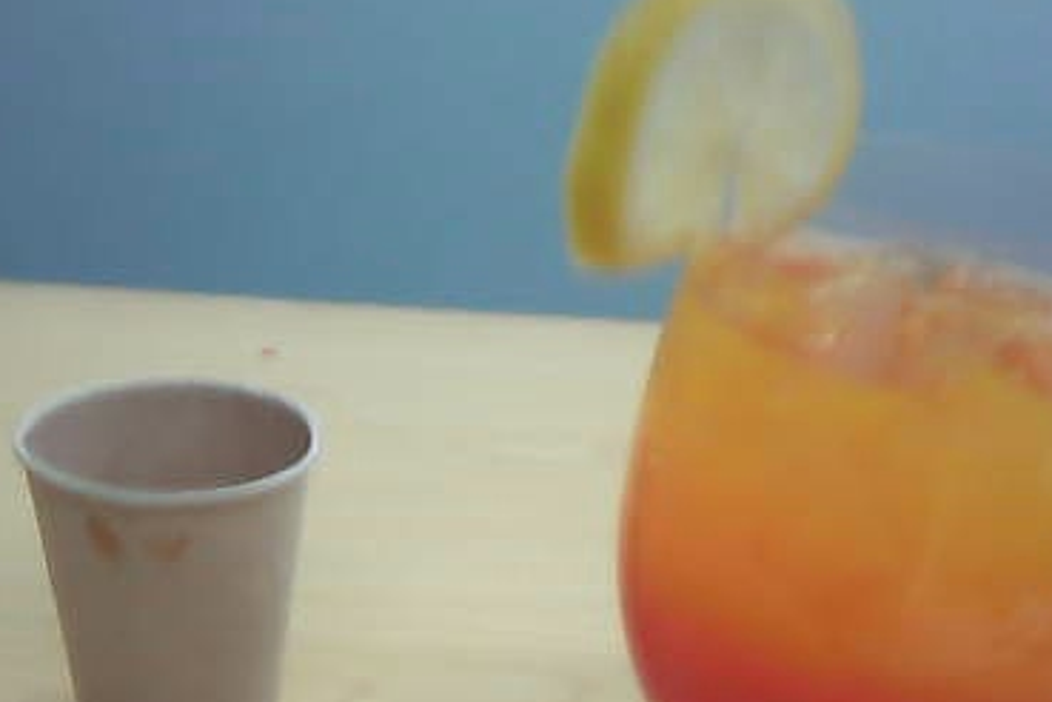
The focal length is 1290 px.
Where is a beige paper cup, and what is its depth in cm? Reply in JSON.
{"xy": [132, 460], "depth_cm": 36.1}
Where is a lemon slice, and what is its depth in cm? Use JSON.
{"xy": [722, 104], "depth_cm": 16.9}
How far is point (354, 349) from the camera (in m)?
0.67
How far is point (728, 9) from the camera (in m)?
0.16
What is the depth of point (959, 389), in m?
0.15
